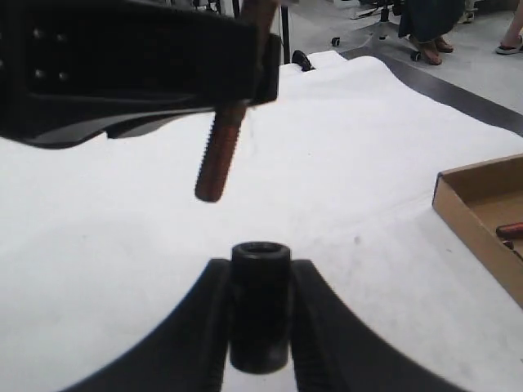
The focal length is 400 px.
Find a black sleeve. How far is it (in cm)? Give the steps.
Position in the image: (260, 306)
Edge pixels: (260, 374), (262, 242)
Size in pixels = √((262 - 260)² + (374 - 242)²) = 132 px
True size ≈ 3.5 cm
Depth = focal length × true size / size in pixels = 400 × 3.5 / 132 = 10.6 cm
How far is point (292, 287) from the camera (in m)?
0.105
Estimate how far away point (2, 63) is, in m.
0.117
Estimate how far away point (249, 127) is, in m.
0.549
